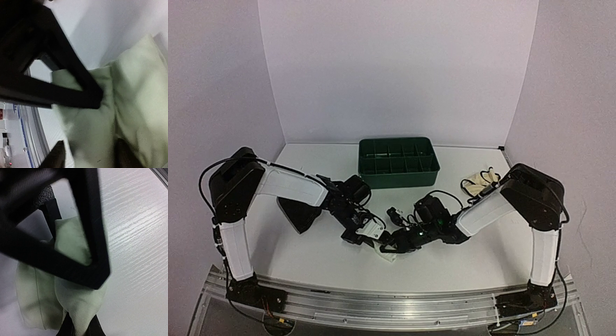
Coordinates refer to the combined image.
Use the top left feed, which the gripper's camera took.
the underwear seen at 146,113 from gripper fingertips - 4.8 centimetres.
